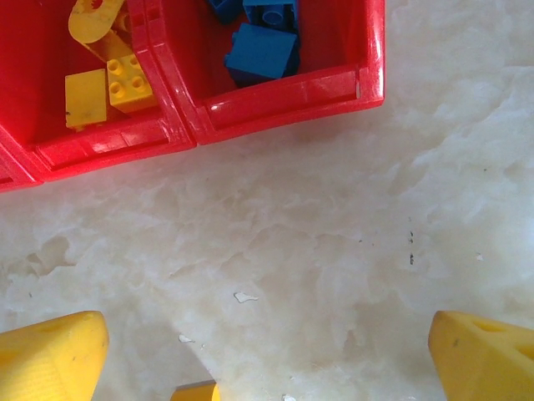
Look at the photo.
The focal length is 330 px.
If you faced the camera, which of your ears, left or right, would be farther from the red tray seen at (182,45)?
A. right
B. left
B. left
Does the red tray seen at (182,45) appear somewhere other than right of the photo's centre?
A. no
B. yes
B. yes
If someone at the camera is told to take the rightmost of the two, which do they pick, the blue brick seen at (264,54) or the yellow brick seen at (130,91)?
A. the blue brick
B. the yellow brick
A. the blue brick
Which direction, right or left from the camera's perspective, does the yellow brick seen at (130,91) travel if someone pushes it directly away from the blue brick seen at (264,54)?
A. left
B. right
A. left
